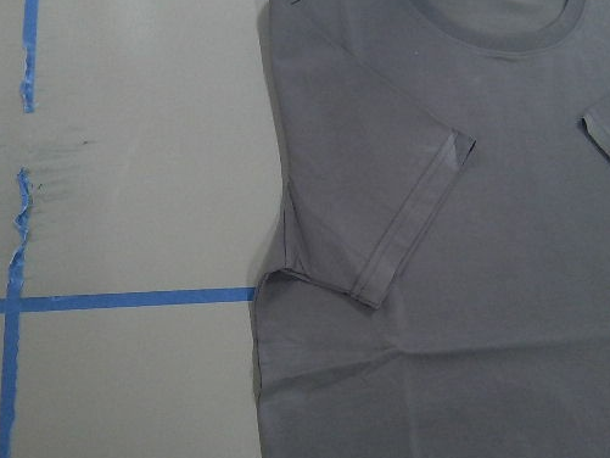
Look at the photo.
In camera coordinates, the spot at 110,424 has a depth of 37.3 centimeters.
From the lens, the spot at 87,429 is about 37.0 centimeters away.
The photo places the spot at 547,76 at a depth of 50.7 centimeters.
In camera coordinates, the spot at 559,208 has a depth of 46.8 centimeters.
The spot at 177,322 has a depth from the camera of 39.9 centimeters.
From the viewpoint of this photo, the spot at 130,236 is 41.1 centimeters away.
The photo places the spot at 21,147 at a depth of 41.8 centimeters.
